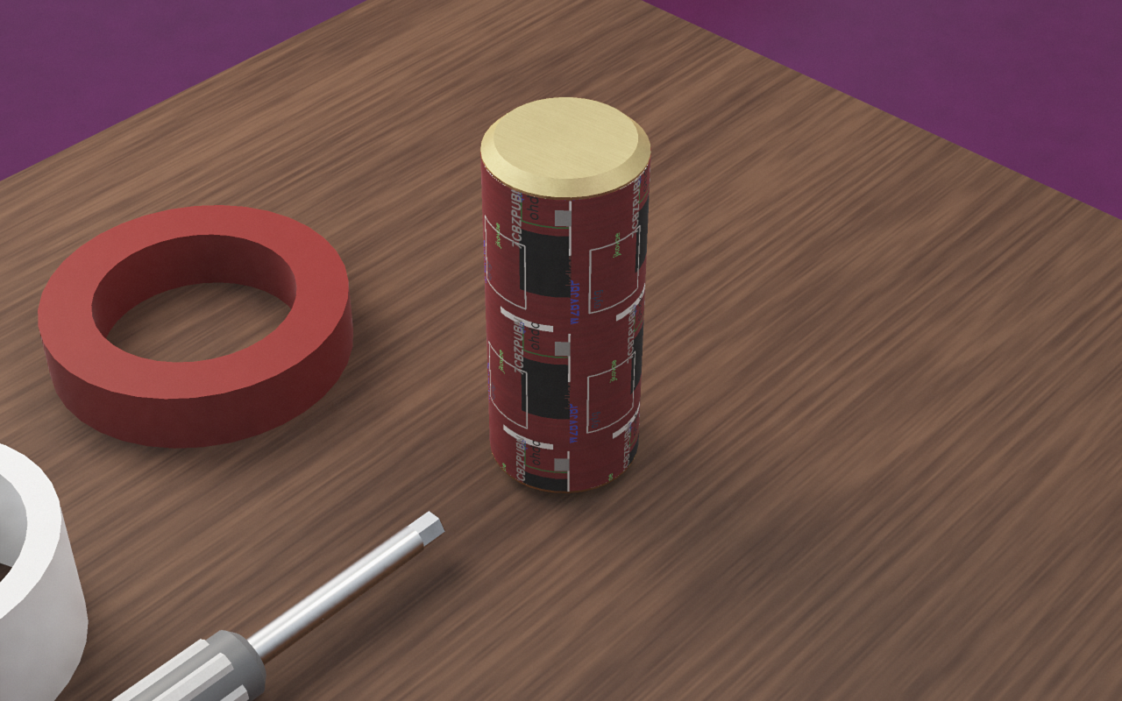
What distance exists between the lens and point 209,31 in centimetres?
243.7

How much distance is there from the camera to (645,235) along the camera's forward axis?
22.35 inches

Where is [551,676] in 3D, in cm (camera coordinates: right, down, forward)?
(-0.3, 10.3, 56.1)

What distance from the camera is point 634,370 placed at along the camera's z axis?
23.54 inches

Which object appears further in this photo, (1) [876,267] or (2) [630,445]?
(1) [876,267]

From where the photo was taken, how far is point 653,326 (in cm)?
69.1

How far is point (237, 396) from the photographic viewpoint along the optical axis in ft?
2.06

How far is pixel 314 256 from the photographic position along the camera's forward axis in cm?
68.5

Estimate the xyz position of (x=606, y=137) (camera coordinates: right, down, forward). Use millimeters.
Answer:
(14, -66, 552)

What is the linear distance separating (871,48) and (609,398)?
6.251ft

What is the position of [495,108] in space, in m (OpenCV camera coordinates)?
(-0.030, -0.110, 0.808)

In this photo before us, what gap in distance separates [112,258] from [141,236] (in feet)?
0.06

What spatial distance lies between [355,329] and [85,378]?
0.354ft

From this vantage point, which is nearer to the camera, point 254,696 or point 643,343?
point 254,696

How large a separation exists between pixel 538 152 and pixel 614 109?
0.03 metres

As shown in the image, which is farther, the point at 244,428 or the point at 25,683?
the point at 244,428

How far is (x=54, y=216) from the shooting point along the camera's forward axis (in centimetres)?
74.4

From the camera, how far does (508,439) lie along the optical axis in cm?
61.1

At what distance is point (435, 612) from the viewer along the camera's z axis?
58.1 cm

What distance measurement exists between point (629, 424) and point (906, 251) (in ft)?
0.58

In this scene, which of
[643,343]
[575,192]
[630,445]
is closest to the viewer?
[575,192]

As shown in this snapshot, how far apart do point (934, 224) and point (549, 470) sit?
227 mm

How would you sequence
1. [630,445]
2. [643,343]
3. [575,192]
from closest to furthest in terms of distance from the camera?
[575,192], [630,445], [643,343]
